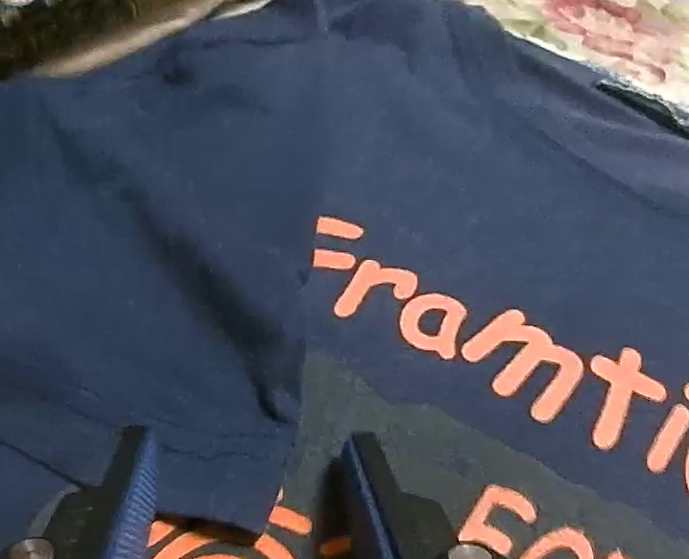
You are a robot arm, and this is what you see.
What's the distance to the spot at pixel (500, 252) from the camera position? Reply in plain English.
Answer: The spot at pixel (500, 252) sits about 16.9 centimetres away.
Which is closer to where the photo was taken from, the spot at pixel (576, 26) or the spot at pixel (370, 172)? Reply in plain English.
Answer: Should be the spot at pixel (370, 172).
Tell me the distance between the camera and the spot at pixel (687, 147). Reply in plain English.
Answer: I'd estimate 21.3 centimetres.
